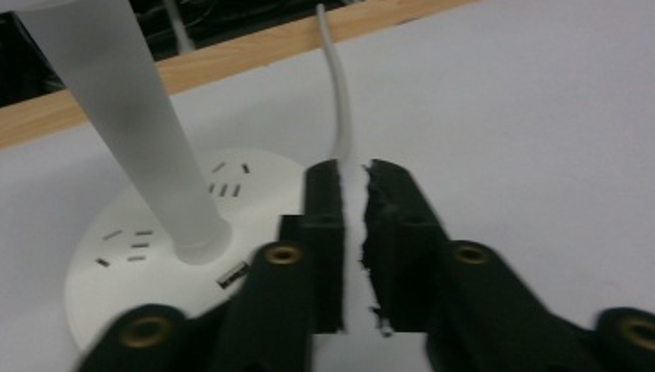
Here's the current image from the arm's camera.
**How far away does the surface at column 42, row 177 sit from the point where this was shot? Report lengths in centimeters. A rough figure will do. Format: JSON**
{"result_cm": 24}

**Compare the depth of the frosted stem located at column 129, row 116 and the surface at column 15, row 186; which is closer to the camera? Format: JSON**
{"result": "frosted stem located at column 129, row 116"}

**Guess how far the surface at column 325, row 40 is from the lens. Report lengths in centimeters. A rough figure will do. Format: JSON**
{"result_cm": 32}

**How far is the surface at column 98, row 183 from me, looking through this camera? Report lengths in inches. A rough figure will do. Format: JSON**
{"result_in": 9}

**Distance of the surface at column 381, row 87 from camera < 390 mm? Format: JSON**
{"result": true}

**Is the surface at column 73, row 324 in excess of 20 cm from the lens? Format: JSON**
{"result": false}

